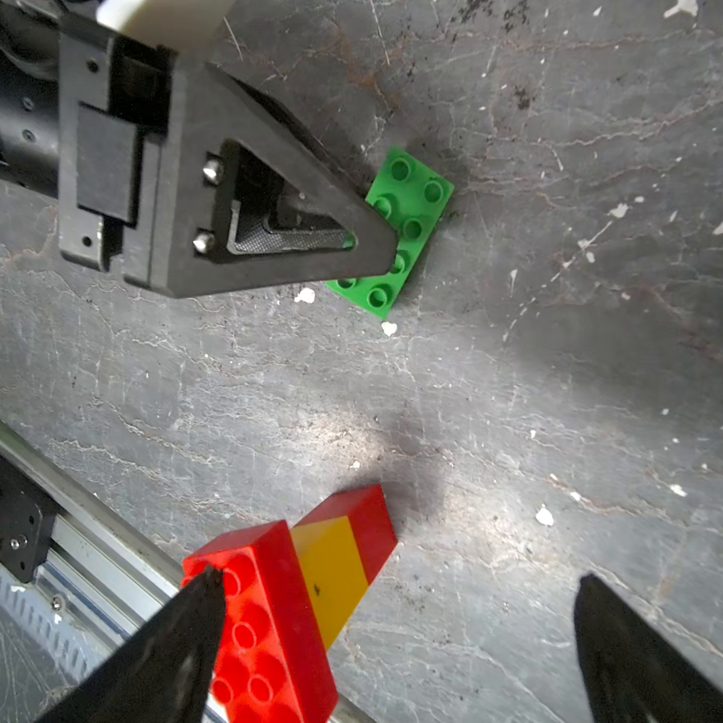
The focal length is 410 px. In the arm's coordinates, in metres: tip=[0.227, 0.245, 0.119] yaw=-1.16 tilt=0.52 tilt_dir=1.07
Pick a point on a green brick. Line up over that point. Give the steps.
Green brick: pixel (410, 194)
Where the gripper would land: (480, 462)
Error right in the image: about -0.028 m
Error up in the image: about 0.115 m
Image right, in the arm's axes = (cos(yaw), sin(yaw)) = (cos(-1.16), sin(-1.16)) = (0.399, -0.917)
Image up, in the arm's axes = (-sin(yaw), cos(yaw)) = (0.917, 0.399)
Move = error right * image right + error up * image up = -0.028 * (0.399, -0.917) + 0.115 * (0.917, 0.399) = (0.094, 0.072) m
Goal = tip + move = (0.227, 0.245) + (0.094, 0.072) = (0.321, 0.317) m
Length of the move = sqrt(0.094^2 + 0.072^2) = 0.118 m
Lined up before moving (within 0.02 m)? 0.118 >= 0.02, so no
